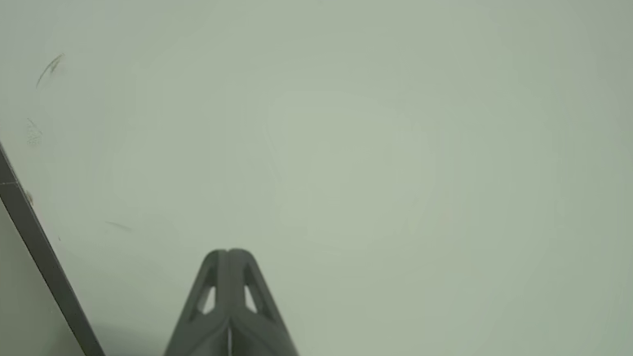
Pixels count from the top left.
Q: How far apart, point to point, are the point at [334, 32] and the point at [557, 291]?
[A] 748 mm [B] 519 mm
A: B
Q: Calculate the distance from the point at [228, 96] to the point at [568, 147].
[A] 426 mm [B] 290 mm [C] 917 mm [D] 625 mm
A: A
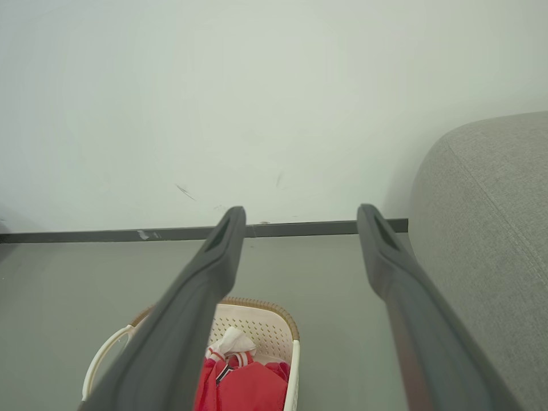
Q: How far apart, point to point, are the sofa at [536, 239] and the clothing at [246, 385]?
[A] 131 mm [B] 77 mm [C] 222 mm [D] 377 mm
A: D
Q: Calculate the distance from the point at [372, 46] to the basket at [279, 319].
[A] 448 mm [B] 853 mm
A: A
